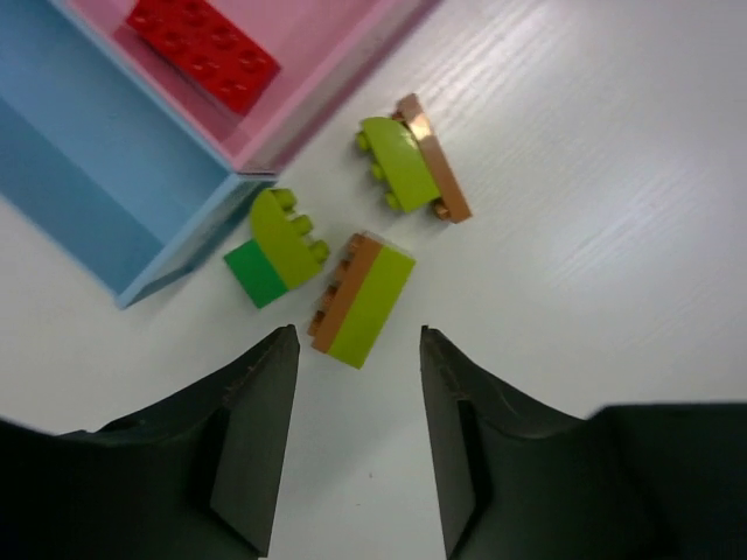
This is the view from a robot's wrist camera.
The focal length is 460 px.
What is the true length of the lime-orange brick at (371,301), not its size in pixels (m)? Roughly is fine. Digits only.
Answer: 0.06
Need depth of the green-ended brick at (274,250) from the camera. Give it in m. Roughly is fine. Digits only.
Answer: 0.22
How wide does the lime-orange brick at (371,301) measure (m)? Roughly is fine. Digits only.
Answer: 0.03
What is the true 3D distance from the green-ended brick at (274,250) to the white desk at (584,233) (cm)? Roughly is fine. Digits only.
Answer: 17
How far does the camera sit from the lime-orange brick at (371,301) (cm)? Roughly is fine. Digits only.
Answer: 23
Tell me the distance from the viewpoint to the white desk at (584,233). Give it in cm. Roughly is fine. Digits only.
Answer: 25
